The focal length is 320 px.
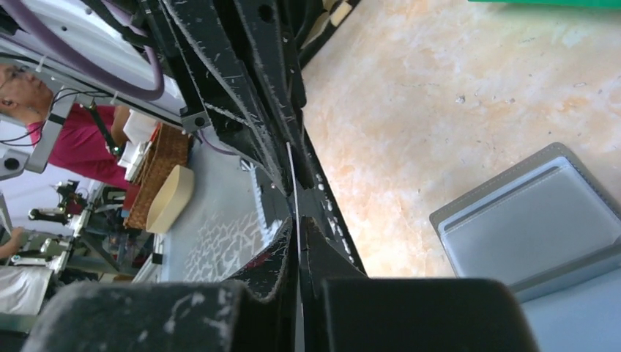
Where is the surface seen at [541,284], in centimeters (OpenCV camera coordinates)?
(13.5, 6.2, 18.4)

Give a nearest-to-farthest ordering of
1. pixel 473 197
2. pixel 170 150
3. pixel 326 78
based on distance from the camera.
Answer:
pixel 473 197, pixel 326 78, pixel 170 150

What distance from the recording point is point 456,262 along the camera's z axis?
0.227 metres

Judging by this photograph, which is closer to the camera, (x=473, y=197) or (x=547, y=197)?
(x=547, y=197)

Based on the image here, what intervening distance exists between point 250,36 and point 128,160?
4.583 feet

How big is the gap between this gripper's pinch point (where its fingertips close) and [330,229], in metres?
0.215

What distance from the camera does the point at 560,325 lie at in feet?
0.549

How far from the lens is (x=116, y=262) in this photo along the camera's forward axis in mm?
3060

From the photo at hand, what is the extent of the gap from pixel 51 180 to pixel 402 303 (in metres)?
3.816

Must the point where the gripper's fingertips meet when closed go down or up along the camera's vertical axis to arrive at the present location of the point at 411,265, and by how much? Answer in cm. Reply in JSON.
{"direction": "down", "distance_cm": 5.4}

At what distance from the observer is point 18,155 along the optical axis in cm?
65.0

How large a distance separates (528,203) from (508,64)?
0.125 m

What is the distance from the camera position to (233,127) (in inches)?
7.07

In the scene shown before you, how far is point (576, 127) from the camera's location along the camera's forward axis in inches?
8.19

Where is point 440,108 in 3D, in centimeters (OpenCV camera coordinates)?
(12.2, -6.6, 29.7)

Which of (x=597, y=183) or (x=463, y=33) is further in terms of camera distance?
(x=463, y=33)

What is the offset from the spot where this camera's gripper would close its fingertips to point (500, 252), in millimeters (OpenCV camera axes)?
(129, 29, 58)

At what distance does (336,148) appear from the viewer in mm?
400

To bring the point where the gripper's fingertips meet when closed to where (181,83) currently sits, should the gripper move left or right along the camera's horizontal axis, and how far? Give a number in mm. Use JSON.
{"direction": "left", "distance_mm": 71}

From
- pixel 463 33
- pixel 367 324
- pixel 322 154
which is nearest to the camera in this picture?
pixel 367 324

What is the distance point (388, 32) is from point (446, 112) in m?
0.162

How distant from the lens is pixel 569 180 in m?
0.192

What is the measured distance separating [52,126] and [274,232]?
0.595 meters

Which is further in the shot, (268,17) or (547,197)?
(547,197)

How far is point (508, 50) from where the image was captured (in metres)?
0.263

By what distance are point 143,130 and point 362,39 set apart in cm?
78.7

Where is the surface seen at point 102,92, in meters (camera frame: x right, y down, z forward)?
(-0.464, -0.191, 0.696)
